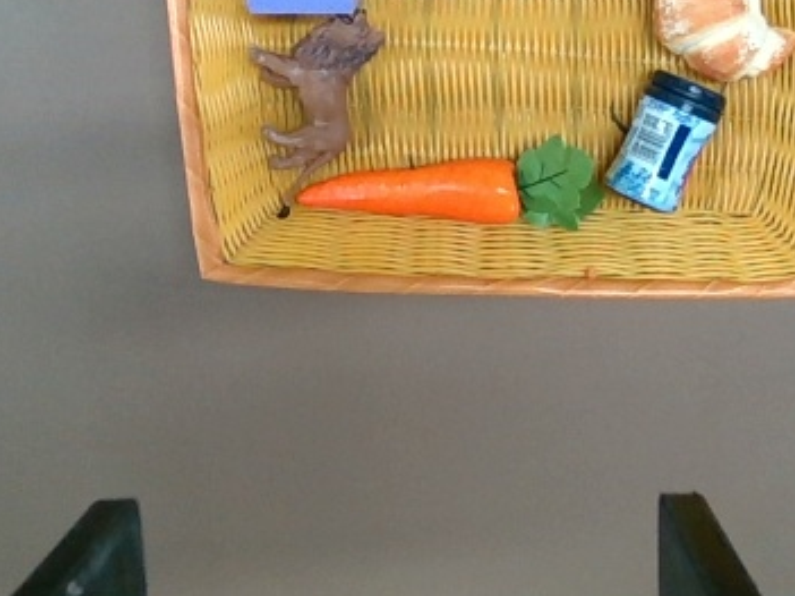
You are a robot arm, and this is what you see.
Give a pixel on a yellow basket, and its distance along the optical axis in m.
(506, 282), 0.524 m

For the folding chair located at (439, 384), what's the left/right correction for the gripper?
I don't see the folding chair anywhere in the frame.

